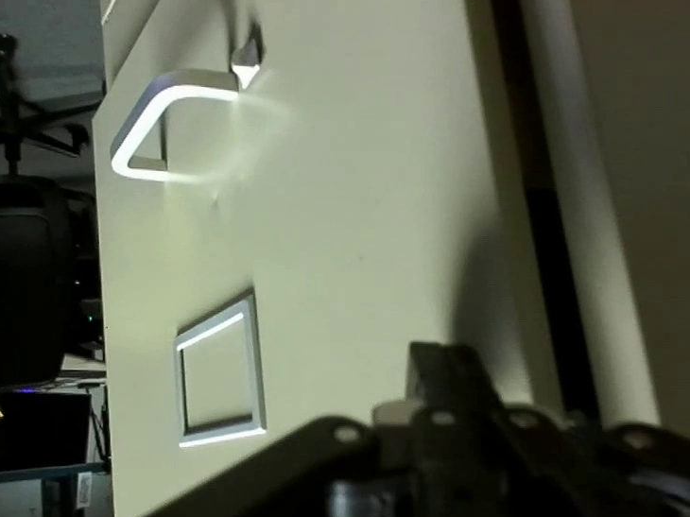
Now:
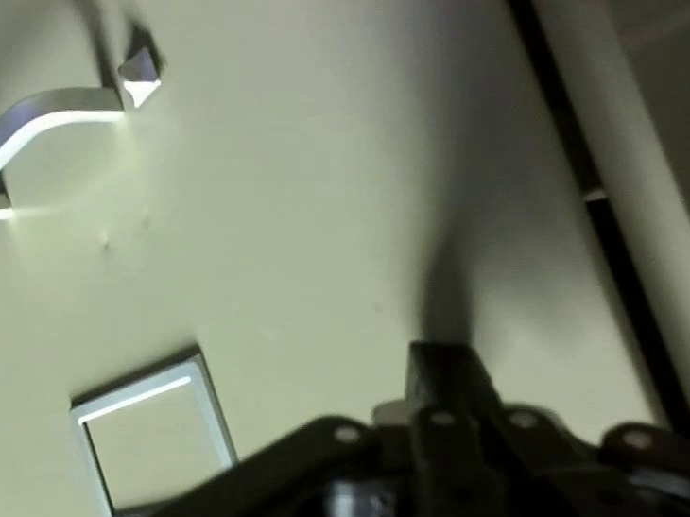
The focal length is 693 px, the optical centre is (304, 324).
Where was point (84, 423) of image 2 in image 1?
[181, 350]
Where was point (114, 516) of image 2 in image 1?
[186, 432]
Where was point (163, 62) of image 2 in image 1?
[265, 51]
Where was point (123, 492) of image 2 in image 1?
[194, 412]
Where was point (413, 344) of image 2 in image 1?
moved
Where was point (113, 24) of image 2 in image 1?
[241, 19]
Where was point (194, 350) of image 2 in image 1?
[249, 291]
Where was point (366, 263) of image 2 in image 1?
[363, 217]
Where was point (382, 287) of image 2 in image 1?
[370, 238]
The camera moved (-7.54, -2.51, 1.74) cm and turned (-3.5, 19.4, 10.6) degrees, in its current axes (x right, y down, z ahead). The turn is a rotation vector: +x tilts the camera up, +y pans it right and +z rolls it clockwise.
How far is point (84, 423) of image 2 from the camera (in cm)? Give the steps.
Same point in image 1: (181, 350)
Lens distortion: small
With the camera's turn undone = (181, 350) rotated by (3.5, -19.4, -10.6) degrees = (-82, 357)
Disparity in x = -82 - 84 = -166 px
Pixels from centre = -82 - 304 = -386 px
Depth = (focal length * move right - pixels from centre * move ahead) / disparity = (693 * (-7.54) - (-386) * 1.74) / (-166) = (-5225.22 - (-671.64)) / (-166) = -4553.58 / (-166) = 27.4 cm
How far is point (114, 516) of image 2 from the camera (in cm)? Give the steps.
Same point in image 1: (186, 432)
Lens distortion: small
With the camera's turn undone = (186, 432) rotated by (3.5, -19.4, -10.6) degrees = (-55, 445)
Disparity in x = -55 - 114 = -169 px
Pixels from centre = -55 - 304 = -359 px
Depth = (focal length * move right - pixels from centre * move ahead) / disparity = (693 * (-7.54) - (-359) * 1.74) / (-169) = (-5225.22 - (-624.66)) / (-169) = -4600.56 / (-169) = 27.2 cm
